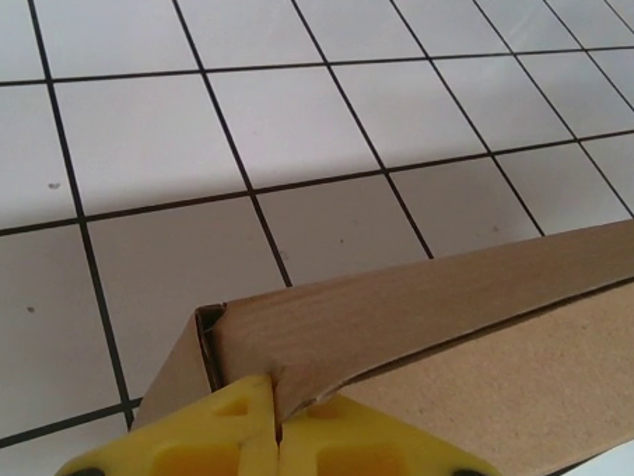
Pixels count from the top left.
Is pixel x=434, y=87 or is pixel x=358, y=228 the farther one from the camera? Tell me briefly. Pixel x=434, y=87, by depth.
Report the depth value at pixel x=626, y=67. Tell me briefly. Somewhere near 57 cm.
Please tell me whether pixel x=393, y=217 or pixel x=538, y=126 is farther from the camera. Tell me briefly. Pixel x=538, y=126 is further.
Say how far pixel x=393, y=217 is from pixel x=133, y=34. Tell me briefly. Roughly 21 cm in a straight line.
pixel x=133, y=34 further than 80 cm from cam no
